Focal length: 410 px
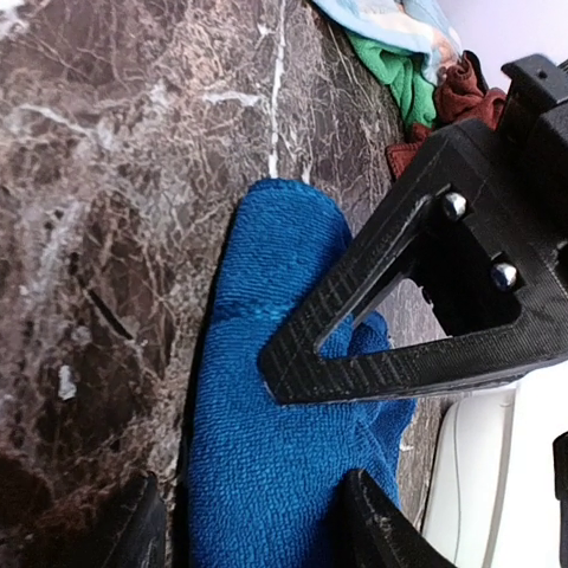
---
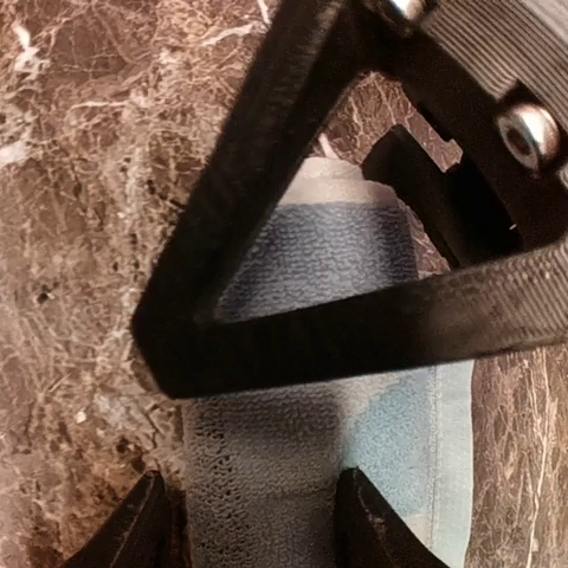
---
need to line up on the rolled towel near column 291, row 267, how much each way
1.0 cm right and 4.9 cm up
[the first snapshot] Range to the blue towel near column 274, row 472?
8.9 cm
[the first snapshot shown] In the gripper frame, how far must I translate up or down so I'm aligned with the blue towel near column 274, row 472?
0.9 cm up
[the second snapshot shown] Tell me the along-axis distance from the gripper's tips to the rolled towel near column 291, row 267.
2.8 cm
